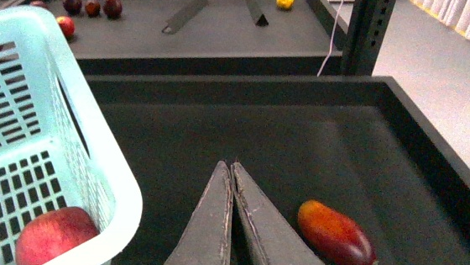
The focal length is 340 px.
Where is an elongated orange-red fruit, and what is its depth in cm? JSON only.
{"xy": [336, 234], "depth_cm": 47.1}
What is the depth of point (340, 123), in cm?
75.6
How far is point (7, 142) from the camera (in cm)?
43.6
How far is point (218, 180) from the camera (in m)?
0.087
